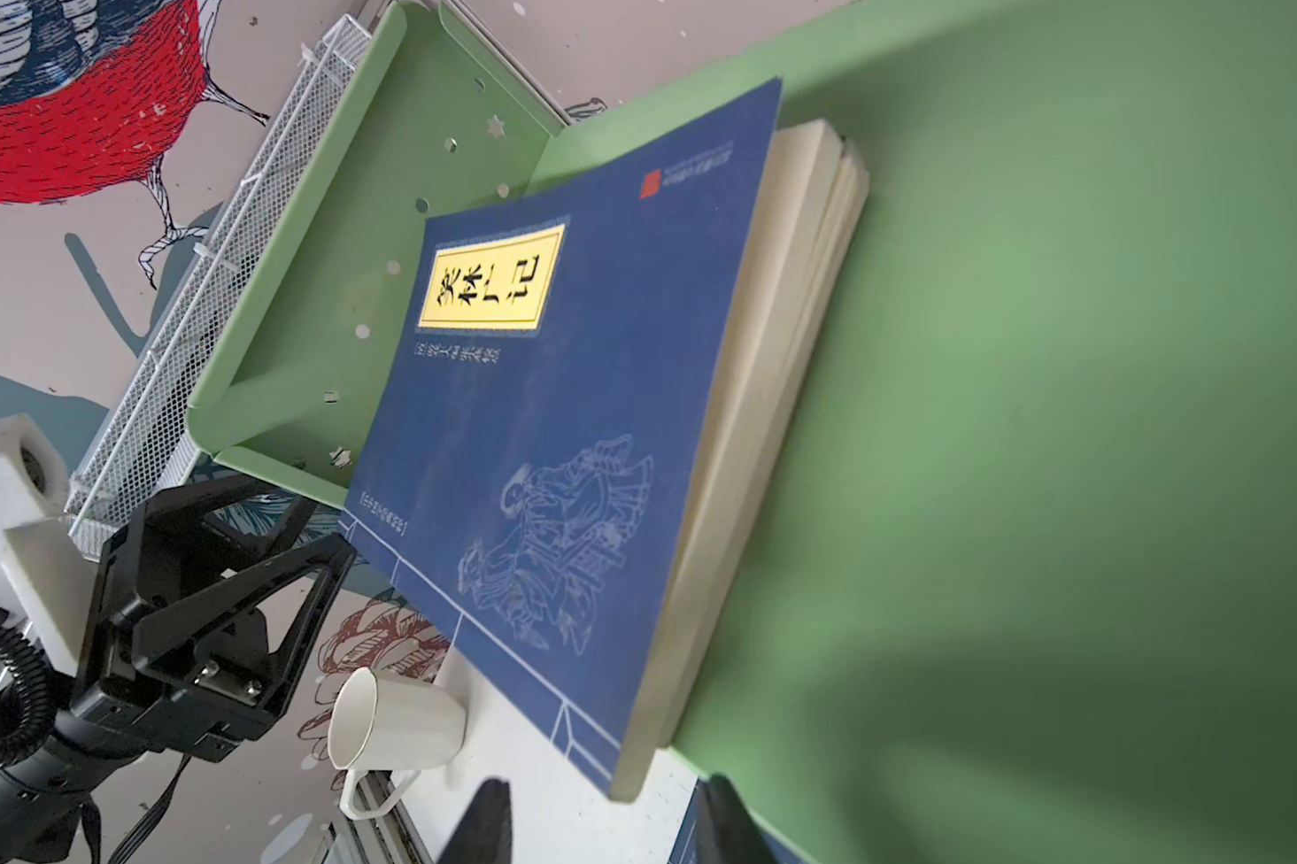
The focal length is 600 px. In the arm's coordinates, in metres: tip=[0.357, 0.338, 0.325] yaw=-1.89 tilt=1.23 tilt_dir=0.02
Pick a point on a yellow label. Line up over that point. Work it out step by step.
Yellow label: pixel (490, 279)
Spot straight below the gripper: (715, 823)
Offset right in the picture ≈ -0.042 m
Offset up in the picture ≈ 0.152 m
Picture right, in the arm's axes = (cos(yaw), sin(yaw)) = (cos(-1.89), sin(-1.89)) = (-0.314, -0.949)
Picture up, in the arm's axes = (-sin(yaw), cos(yaw)) = (0.949, -0.314)
Move = offset right * picture right + offset up * picture up = -0.042 * (-0.314, -0.949) + 0.152 * (0.949, -0.314) = (0.157, -0.008) m
Goal = tip + move = (0.357, 0.338) + (0.157, -0.008) = (0.514, 0.330) m
Distance to move = sqrt(0.157^2 + (-0.008)^2) = 0.157 m
Lined up already (within 0.02 m)? 0.157 >= 0.02, so no
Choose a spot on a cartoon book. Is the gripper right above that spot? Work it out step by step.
Cartoon book: pixel (573, 444)
Spot straight below the gripper: (715, 823)
Offset right in the picture ≈ -0.010 m
Offset up in the picture ≈ 0.074 m
Picture right, in the arm's axes = (cos(yaw), sin(yaw)) = (cos(-1.89), sin(-1.89)) = (-0.314, -0.949)
Picture up, in the arm's axes = (-sin(yaw), cos(yaw)) = (0.949, -0.314)
Move = offset right * picture right + offset up * picture up = -0.010 * (-0.314, -0.949) + 0.074 * (0.949, -0.314) = (0.073, -0.014) m
Goal = tip + move = (0.357, 0.338) + (0.073, -0.014) = (0.430, 0.324) m
Distance to move = sqrt(0.073^2 + (-0.014)^2) = 0.074 m
Lined up (within 0.02 m)? 0.074 >= 0.02, so no
